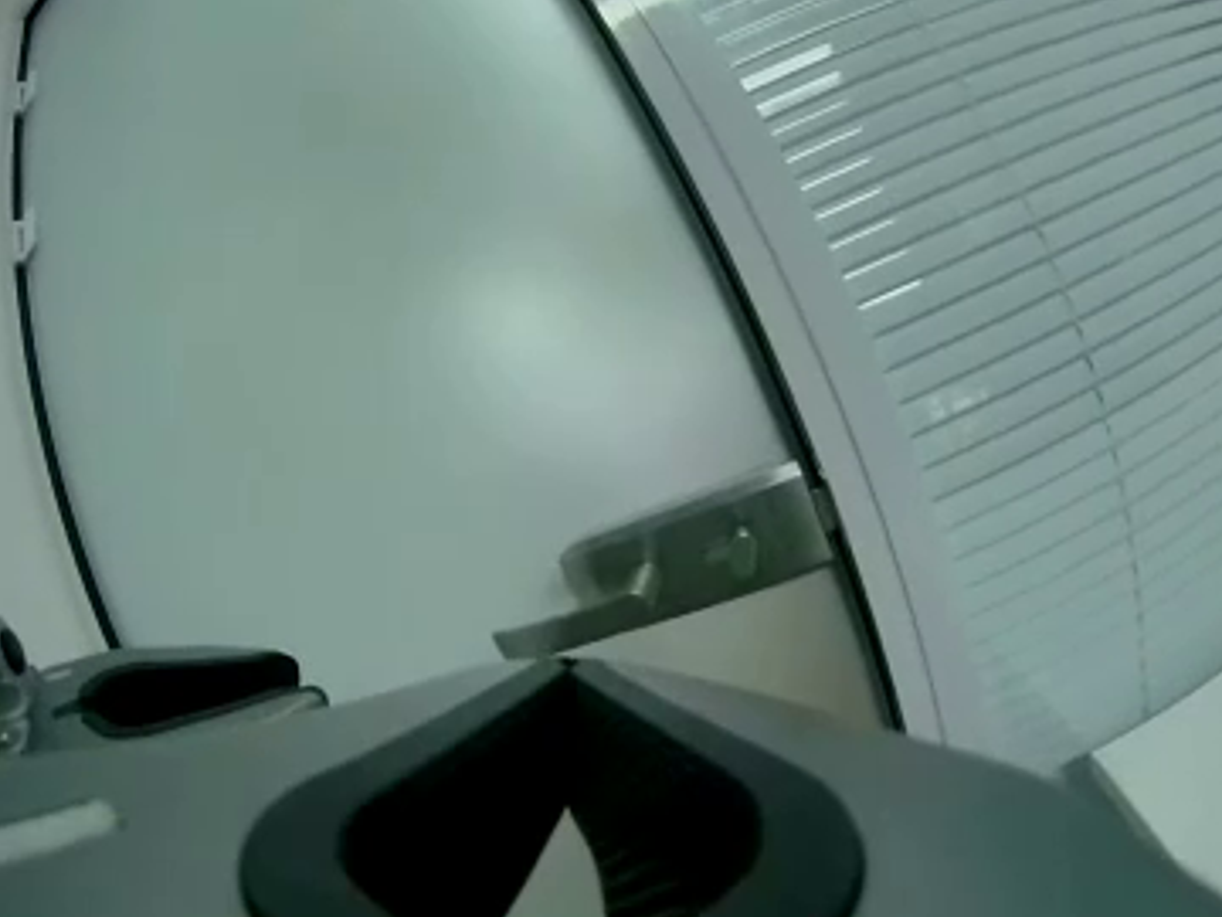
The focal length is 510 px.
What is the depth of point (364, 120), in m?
0.368
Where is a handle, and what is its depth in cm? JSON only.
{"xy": [687, 562], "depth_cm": 30.3}
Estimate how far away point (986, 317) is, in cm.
25.5
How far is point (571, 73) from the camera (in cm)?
32.3
